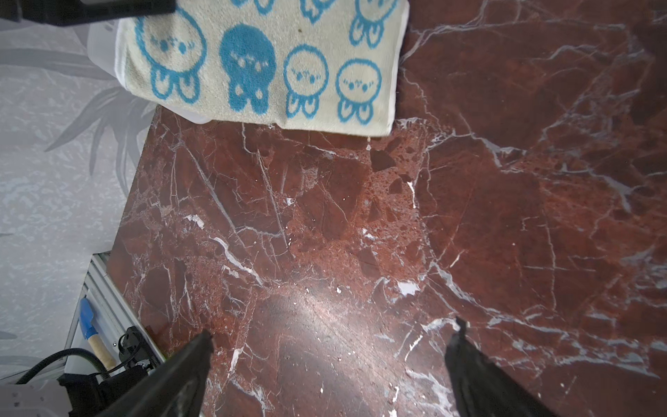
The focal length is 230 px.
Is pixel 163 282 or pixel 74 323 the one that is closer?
pixel 163 282

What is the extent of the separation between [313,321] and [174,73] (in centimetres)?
27.9

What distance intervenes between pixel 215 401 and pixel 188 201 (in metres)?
0.299

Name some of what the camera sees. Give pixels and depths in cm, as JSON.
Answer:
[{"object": "bunny towel", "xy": [260, 65], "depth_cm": 22.2}]

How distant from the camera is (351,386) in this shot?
0.871 ft

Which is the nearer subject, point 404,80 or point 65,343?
point 404,80

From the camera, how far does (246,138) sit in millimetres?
354

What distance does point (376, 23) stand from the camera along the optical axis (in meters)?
0.245

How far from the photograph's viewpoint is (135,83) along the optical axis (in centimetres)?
19.6

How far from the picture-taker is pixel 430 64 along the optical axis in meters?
0.245

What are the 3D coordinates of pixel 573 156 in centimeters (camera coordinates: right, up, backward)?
(20.5, 4.1, -19.3)

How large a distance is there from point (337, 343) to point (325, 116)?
24.6cm

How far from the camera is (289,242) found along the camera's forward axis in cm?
31.1

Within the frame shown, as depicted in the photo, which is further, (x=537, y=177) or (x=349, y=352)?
(x=349, y=352)

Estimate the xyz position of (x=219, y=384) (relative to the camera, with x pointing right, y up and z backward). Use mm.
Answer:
(-159, -246, -354)

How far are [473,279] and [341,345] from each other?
157 millimetres

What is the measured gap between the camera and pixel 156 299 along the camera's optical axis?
0.435 meters

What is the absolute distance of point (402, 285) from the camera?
247mm
